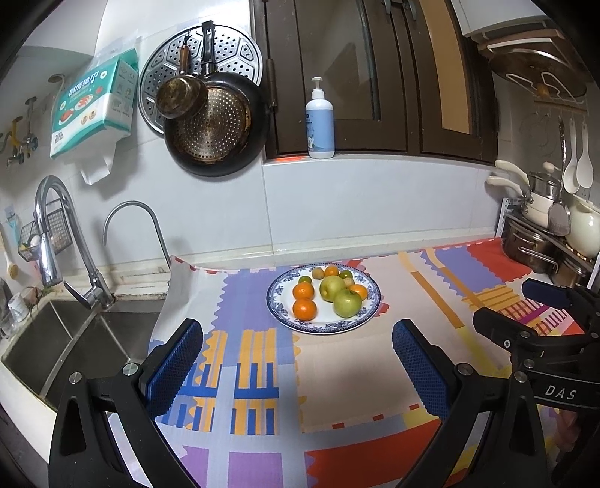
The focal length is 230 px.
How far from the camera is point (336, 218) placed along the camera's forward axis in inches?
20.29

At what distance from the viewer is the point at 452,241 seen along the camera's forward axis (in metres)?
0.548

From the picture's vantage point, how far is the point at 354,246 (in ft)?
1.761

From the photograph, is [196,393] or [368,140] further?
[368,140]

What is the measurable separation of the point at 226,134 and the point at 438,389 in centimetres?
45.4

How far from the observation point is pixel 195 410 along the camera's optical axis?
0.234 meters

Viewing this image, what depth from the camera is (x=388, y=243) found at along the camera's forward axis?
1.762ft

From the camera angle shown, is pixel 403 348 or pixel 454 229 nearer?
pixel 403 348

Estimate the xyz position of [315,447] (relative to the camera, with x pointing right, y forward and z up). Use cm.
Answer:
(2.1, 19.3, -21.7)

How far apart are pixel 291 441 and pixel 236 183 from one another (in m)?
0.467

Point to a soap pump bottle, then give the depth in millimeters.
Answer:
(320, 122), 419 millimeters

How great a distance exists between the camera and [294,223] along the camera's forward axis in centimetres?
51.5

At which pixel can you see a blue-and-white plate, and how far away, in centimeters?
(326, 327), 35.6 centimeters

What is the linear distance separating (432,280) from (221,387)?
1.518 feet

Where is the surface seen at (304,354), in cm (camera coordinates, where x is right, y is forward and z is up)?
(1.1, 32.2, -14.9)

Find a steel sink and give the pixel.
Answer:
(71, 338)

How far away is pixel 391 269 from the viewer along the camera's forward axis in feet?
1.654

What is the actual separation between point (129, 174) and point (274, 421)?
1.890ft

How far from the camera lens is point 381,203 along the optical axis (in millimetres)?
505

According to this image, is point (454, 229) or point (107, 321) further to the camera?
point (454, 229)
